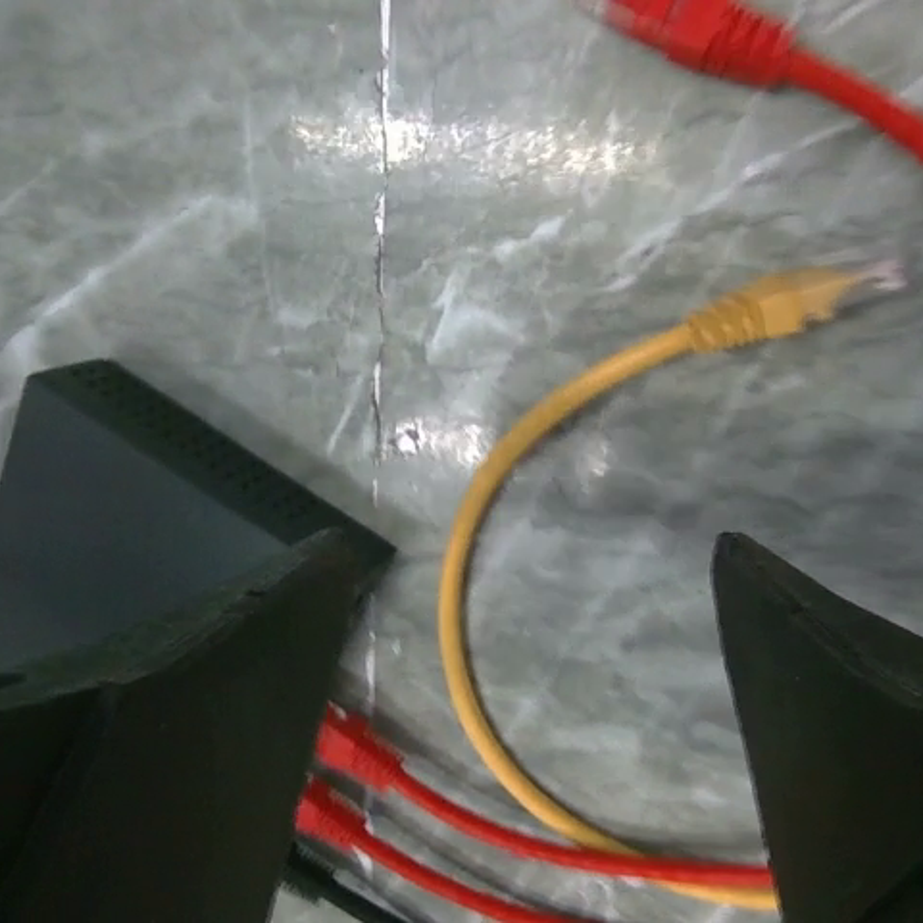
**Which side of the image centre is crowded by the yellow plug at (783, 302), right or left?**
right

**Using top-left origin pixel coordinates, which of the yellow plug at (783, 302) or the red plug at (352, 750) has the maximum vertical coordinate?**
the red plug

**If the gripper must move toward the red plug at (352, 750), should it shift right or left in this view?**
left

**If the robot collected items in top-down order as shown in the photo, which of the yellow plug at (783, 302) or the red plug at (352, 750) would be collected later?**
the red plug

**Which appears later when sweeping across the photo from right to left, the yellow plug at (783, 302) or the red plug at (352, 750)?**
the red plug

